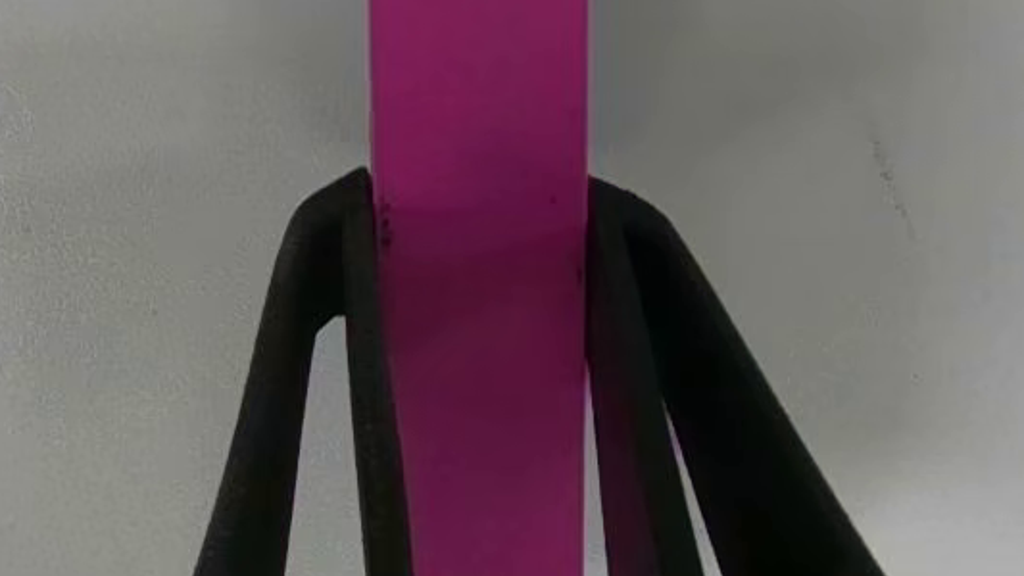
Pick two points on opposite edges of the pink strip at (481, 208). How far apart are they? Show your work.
True size ≈ 1.9 cm
Opposite edges: (375, 208), (588, 208)
Size in the image = 588 − 375 = 213 px
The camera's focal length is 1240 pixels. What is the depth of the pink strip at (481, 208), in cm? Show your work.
Distance = focal length × true size ÷ size in the image = 1240 × 1.9 ÷ 213 = 11.1 cm
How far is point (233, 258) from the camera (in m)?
0.136
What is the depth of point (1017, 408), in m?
0.138
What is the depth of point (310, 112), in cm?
13.1
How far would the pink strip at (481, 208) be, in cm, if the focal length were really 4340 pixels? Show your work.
Distance = focal length × true size ÷ size in the image = 4340 × 1.9 ÷ 213 = 38.7 cm
